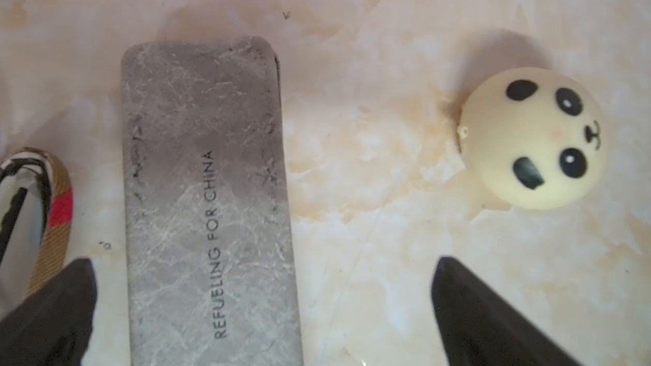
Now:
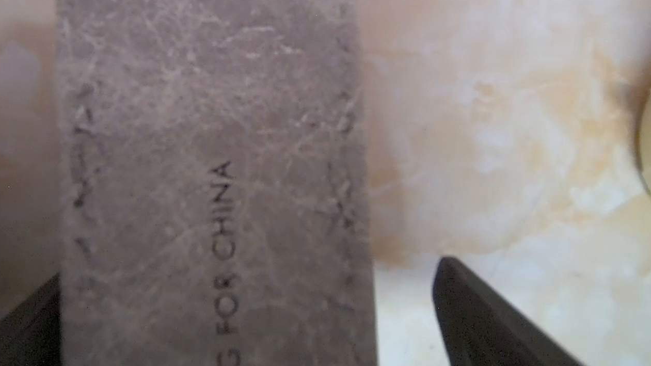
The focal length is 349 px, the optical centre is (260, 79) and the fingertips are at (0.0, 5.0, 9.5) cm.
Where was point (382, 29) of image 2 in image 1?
[300, 76]
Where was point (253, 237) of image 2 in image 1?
[225, 189]
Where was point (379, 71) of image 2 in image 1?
[299, 102]
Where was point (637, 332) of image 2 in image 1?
[467, 256]
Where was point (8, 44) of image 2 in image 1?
[74, 96]
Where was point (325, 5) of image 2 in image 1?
[257, 70]
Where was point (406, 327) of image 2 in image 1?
[323, 259]
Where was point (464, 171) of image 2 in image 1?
[354, 160]
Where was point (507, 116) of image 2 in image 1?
[378, 125]
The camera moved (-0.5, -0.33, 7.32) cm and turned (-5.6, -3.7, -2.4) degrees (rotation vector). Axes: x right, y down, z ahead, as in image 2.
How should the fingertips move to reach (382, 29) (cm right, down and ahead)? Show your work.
In image 1: (300, 76)
Lens distortion: small
Corrected for the turn = (300, 76) rotated by (5.6, 3.7, 2.4) degrees = (324, 44)
Parallax in x = 324 - 382 = -58 px
Pixels from centre = 324 - 260 = 64 px
Depth = (focal length * move right - pixels from centre * move ahead) / parallax = (349 * (-0.5) - 64 * 7.32) / (-58) = (-174.5 - 468.48) / (-58) = -642.98 / (-58) = 11.1 cm
Right of the camera = (x - centre x) * depth / focal length = (382 - 260) * 11.1 / 349 = 3.9 cm
Down from the camera = (y - centre y) * depth / focal length = (29 - 79) * 11.1 / 349 = -1.6 cm
Offset = (right, down, depth) - fingertips = (3.9, -1.6, 11.1) - (0.0, 5.0, 9.5) = (3.9, -6.6, 1.6) cm
If I closed now, would that point be between the fingertips? no
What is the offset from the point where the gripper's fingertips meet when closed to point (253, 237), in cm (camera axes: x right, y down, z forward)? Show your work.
In image 1: (225, 189)
Lens distortion: small
Corrected for the turn = (225, 189) rotated by (5.6, 3.7, 2.4) degrees = (245, 151)
Parallax in y = 151 - 237 = -86 px
Pixels from centre = 151 - 79 = 72 px
Depth = (focal length * move down - pixels from centre * move ahead) / parallax = (349 * (-0.33) - 72 * 7.32) / (-86) = (-115.17 - 527.04) / (-86) = -642.21 / (-86) = 7.5 cm
Right of the camera ~ -0.2 cm
Down from the camera ~ 3.2 cm
Offset = (right, down, depth) - fingertips = (-0.2, 3.2, 7.5) - (0.0, 5.0, 9.5) = (-0.2, -1.8, -2.0) cm
If I closed now, would that point be between the fingertips? no
